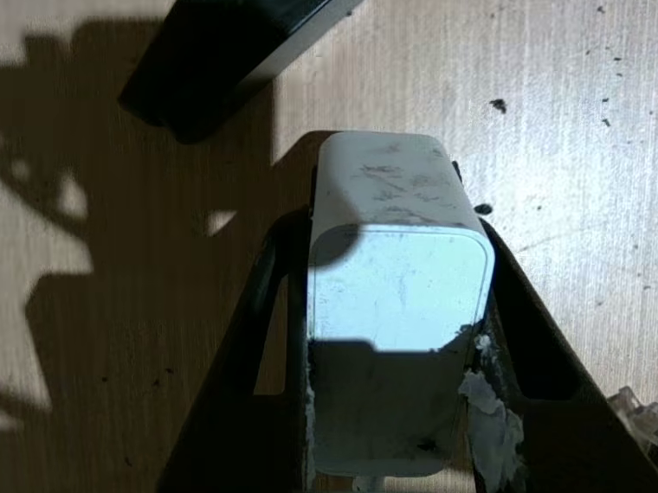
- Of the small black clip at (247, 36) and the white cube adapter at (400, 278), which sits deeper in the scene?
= small black clip
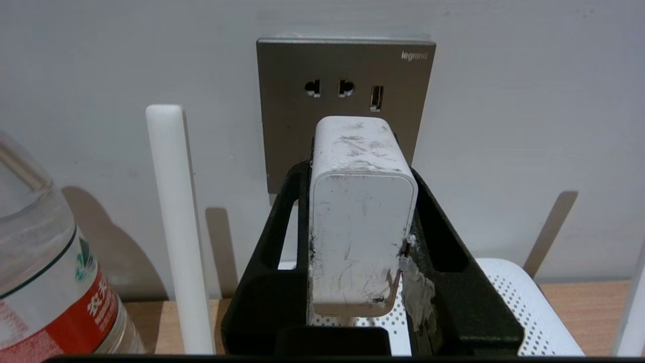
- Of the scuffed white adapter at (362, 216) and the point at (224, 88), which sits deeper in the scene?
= point at (224, 88)
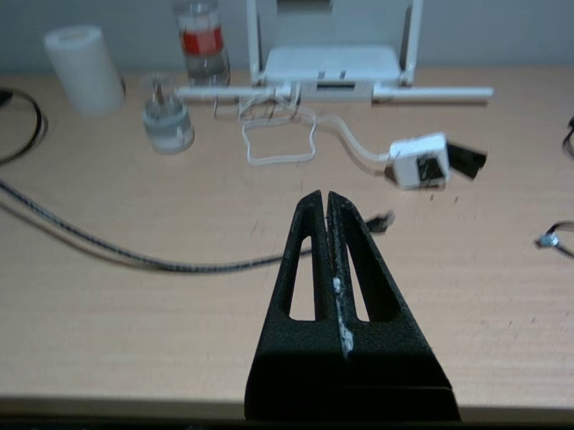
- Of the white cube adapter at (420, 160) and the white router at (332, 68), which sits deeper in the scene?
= white router
